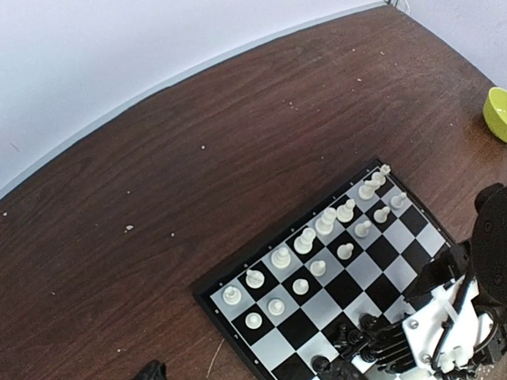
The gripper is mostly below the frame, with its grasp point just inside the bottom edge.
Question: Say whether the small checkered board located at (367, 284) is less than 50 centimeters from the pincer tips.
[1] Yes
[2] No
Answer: 1

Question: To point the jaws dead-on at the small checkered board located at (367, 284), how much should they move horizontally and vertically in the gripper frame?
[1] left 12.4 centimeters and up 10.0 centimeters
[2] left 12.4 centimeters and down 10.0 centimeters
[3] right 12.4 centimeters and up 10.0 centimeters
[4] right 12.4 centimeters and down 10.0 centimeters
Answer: 4

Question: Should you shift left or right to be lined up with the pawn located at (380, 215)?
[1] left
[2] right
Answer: 2

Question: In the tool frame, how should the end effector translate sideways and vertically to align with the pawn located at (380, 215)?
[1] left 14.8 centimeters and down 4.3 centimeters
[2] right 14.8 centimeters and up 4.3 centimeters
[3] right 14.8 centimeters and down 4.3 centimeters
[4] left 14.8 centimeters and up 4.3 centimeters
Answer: 3

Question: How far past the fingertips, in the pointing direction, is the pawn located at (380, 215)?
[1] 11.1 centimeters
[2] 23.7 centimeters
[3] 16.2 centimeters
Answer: 2

